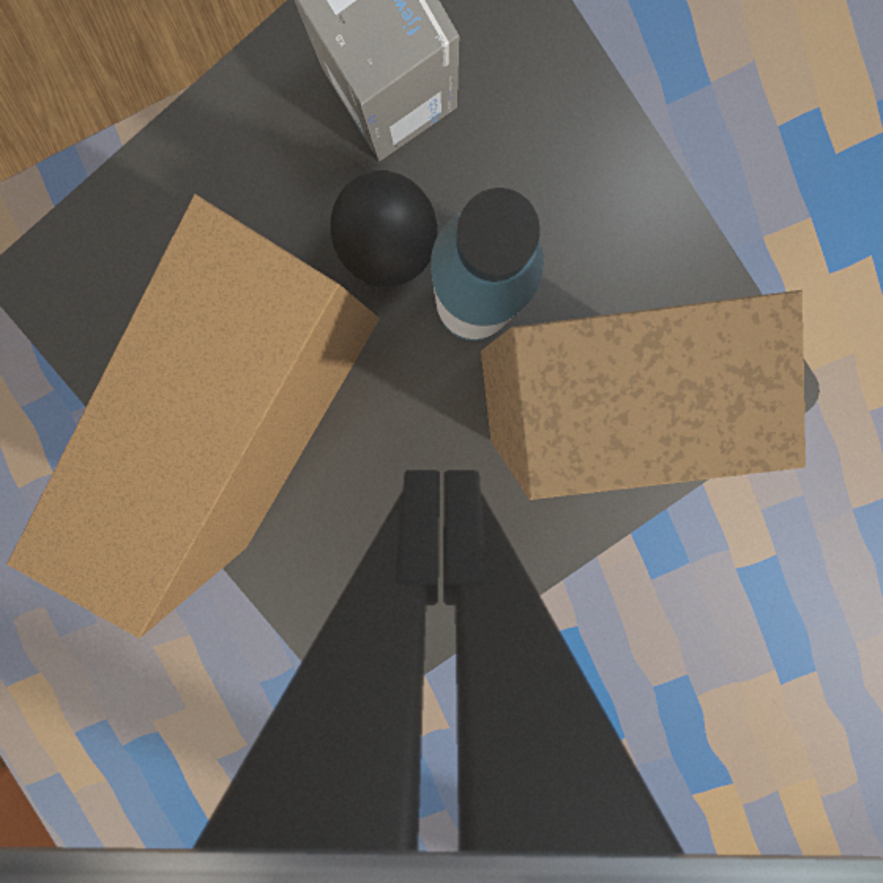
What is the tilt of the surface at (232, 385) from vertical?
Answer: 90°
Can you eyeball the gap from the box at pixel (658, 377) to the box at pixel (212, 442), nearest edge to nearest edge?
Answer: 75 mm
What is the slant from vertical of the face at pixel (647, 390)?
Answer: 90°
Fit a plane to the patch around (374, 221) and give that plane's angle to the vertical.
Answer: 83°
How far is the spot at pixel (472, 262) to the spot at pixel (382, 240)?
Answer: 117 mm
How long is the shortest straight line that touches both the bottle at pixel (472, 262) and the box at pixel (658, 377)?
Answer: 8 mm
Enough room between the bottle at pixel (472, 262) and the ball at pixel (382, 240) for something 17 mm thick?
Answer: No
